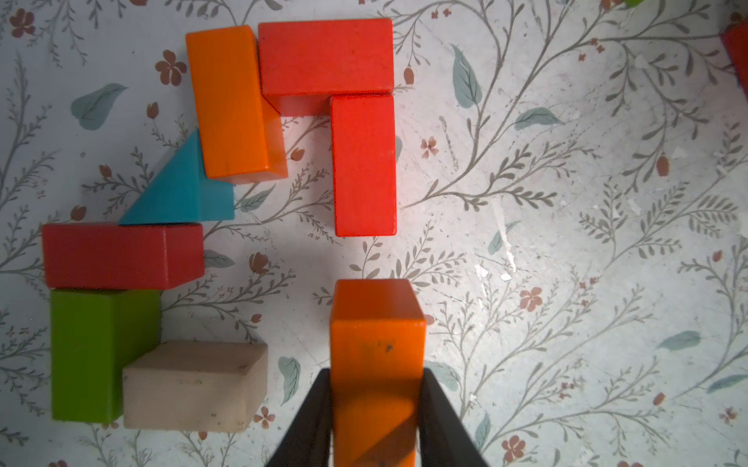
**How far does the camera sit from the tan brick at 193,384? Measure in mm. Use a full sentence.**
The range from the camera to the tan brick at 193,384 is 126 mm.

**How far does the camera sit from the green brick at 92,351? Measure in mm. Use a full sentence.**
The range from the camera to the green brick at 92,351 is 123 mm.

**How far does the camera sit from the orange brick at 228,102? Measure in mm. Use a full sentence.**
The range from the camera to the orange brick at 228,102 is 117 mm.

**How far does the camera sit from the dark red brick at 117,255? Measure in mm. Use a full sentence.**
The range from the camera to the dark red brick at 117,255 is 121 mm.

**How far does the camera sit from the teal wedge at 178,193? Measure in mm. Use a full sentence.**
The range from the camera to the teal wedge at 178,193 is 119 mm.

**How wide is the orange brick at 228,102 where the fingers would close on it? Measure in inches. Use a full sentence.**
Width-wise, the orange brick at 228,102 comes in at 1.2 in.

